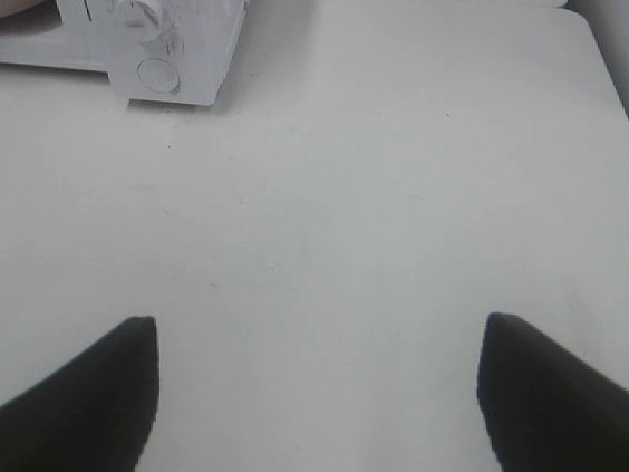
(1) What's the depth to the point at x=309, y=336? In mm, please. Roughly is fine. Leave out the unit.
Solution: 391
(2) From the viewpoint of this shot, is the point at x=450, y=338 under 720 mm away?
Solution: yes
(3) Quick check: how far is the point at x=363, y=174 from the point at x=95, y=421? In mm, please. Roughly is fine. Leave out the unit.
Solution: 413
